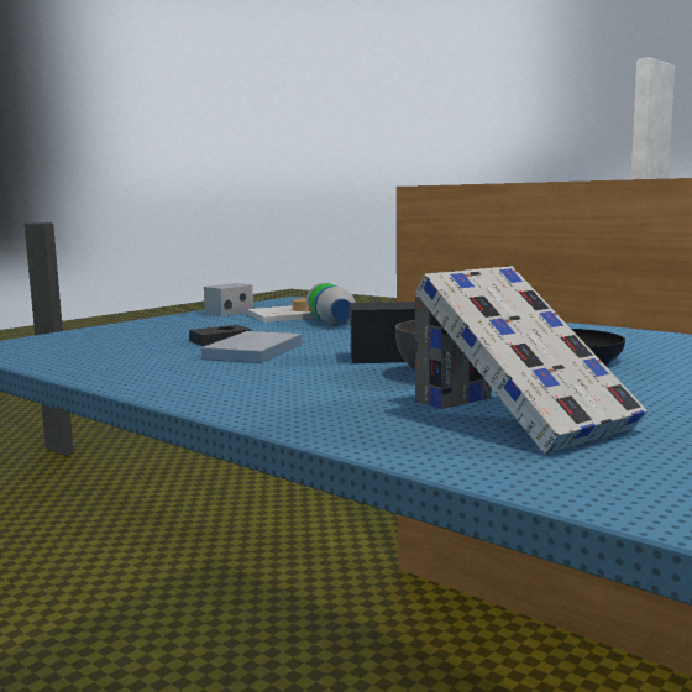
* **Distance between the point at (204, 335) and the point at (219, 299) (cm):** 24.6
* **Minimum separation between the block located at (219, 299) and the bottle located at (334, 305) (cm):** 12.4
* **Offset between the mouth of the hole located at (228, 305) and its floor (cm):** 1.2
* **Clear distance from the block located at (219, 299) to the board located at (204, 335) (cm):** 17.6
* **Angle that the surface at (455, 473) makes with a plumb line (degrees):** 90
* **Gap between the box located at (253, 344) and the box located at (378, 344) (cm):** 7.8
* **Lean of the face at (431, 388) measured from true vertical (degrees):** 0
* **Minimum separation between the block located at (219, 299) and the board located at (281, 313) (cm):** 1.2
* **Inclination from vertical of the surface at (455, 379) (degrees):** 0
